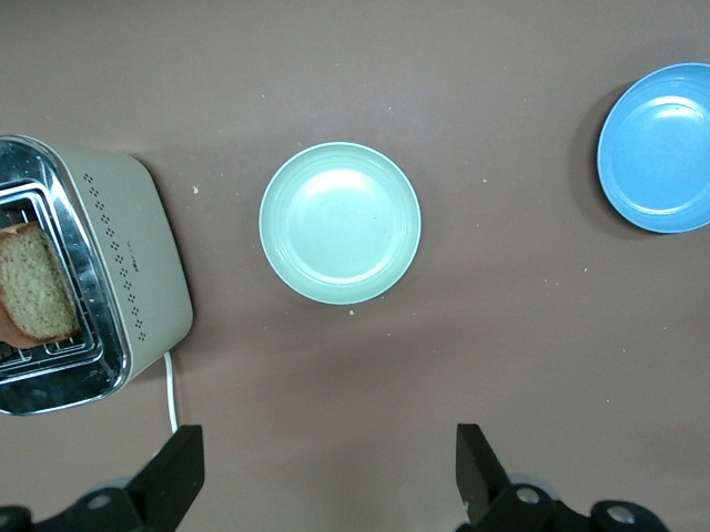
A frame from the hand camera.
Relative to the toaster, is steering to the right a move toward or away from it?
Answer:
away from
In the camera image, with column numbers increasing rightward, does the toaster have a smaller or larger column number than the gripper?
Answer:
smaller
